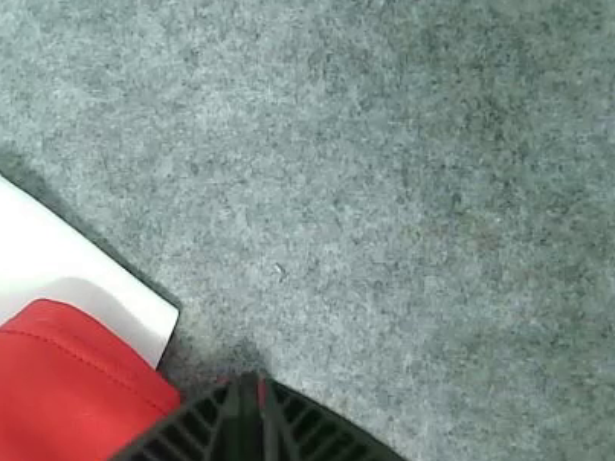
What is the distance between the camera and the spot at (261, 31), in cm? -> 24.4
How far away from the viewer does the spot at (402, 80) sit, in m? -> 0.243
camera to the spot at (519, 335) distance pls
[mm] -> 248
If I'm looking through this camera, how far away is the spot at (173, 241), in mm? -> 249
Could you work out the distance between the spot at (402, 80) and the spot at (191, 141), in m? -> 0.077
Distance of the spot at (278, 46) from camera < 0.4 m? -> yep
